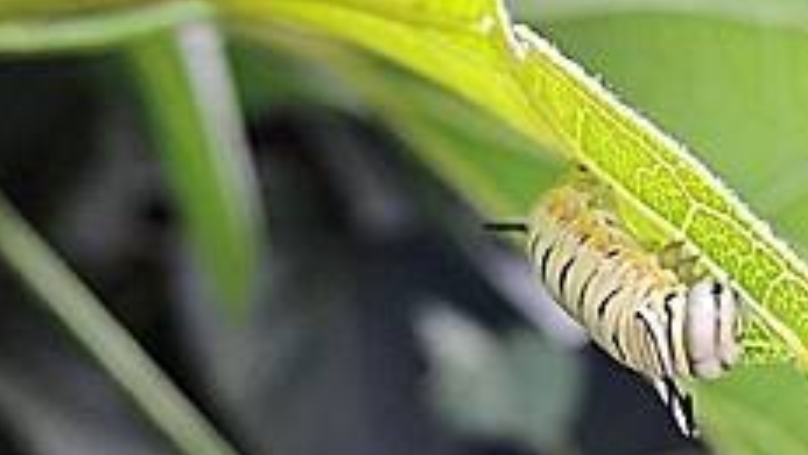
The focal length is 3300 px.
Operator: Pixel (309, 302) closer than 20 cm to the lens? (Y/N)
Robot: N
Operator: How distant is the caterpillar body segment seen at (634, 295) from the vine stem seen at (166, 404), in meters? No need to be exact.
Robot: approximately 0.13 m
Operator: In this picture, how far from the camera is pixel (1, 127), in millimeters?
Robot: approximately 389 mm
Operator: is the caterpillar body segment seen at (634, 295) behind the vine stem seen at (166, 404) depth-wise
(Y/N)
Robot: N
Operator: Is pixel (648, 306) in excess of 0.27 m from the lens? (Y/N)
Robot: N
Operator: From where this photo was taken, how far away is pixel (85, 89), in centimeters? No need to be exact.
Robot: approximately 40 cm
